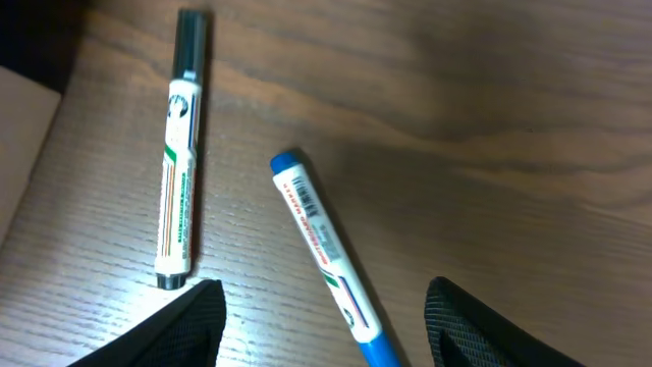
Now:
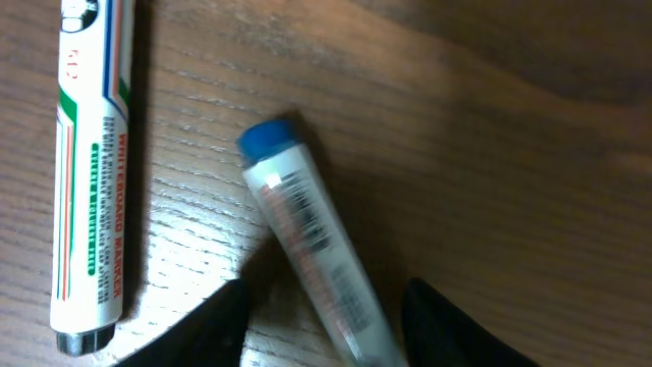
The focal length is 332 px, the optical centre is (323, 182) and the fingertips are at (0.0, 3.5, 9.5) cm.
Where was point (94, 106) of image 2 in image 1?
[184, 154]
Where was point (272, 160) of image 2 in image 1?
[287, 171]
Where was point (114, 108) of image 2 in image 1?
[192, 155]
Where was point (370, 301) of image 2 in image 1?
[338, 246]
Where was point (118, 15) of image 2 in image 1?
[195, 110]
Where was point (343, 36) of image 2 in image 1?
[306, 113]
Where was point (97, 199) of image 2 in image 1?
[183, 201]
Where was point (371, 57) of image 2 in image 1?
[321, 123]
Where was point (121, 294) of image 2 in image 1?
[190, 257]
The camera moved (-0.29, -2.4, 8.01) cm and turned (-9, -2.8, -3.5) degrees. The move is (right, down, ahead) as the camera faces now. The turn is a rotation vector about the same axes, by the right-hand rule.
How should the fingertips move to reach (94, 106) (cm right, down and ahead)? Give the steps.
Same point in image 1: (184, 154)
Lens distortion: small
With the camera's turn undone = (184, 154) rotated by (9, 2.8, 3.5) degrees = (203, 93)
Disparity in x = 203 - 94 = 109 px
Pixels from centre = 203 - 323 = -120 px
Depth = (focal length * move right - pixels from centre * move ahead) / disparity = (332 * (-0.29) - (-120) * 8.01) / 109 = (-96.28 - (-961.2)) / 109 = 864.92 / 109 = 7.9 cm
Right of the camera = (x - centre x) * depth / focal length = (94 - 323) * 7.9 / 332 = -5.4 cm
Down from the camera = (y - centre y) * depth / focal length = (106 - 182) * 7.9 / 332 = -1.8 cm
From the fingertips = (right, down, depth) - fingertips = (-5.4, -1.8, 7.9) - (0.0, 3.5, 9.5) = (-5.4, -5.3, -1.6) cm
Would the fingertips close on that exact spot? no
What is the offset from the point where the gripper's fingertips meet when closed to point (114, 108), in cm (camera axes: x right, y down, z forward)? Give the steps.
Same point in image 1: (192, 155)
Lens distortion: small
With the camera's turn undone = (192, 155) rotated by (9, 2.8, 3.5) degrees = (211, 95)
Disparity in x = 211 - 114 = 97 px
Pixels from centre = 211 - 323 = -112 px
Depth = (focal length * move right - pixels from centre * move ahead) / disparity = (332 * (-0.29) - (-112) * 8.01) / 97 = (-96.28 - (-897.12)) / 97 = 800.84 / 97 = 8.3 cm
Right of the camera = (x - centre x) * depth / focal length = (114 - 323) * 8.3 / 332 = -5.2 cm
Down from the camera = (y - centre y) * depth / focal length = (108 - 182) * 8.3 / 332 = -1.9 cm
From the fingertips = (right, down, depth) - fingertips = (-5.2, -1.9, 8.3) - (0.0, 3.5, 9.5) = (-5.2, -5.4, -1.2) cm
Would the fingertips close on that exact spot? no
